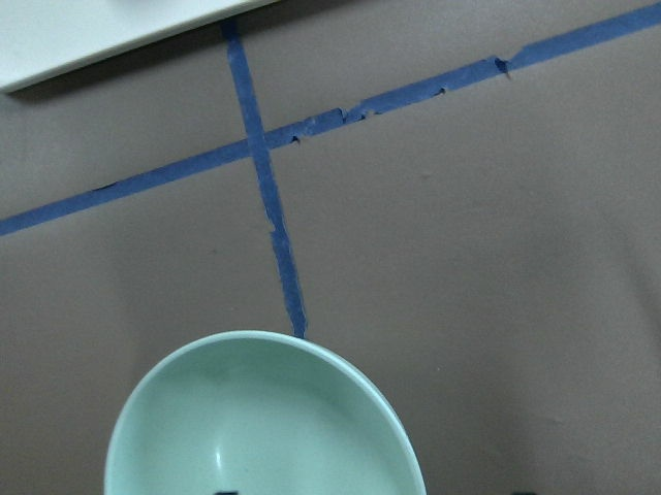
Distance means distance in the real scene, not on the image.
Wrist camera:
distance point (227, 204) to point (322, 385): 11 centimetres
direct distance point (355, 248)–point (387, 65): 9 centimetres
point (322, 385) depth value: 22 centimetres
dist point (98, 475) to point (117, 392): 5 centimetres
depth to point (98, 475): 27 centimetres
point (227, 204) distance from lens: 26 centimetres
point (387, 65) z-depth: 24 centimetres
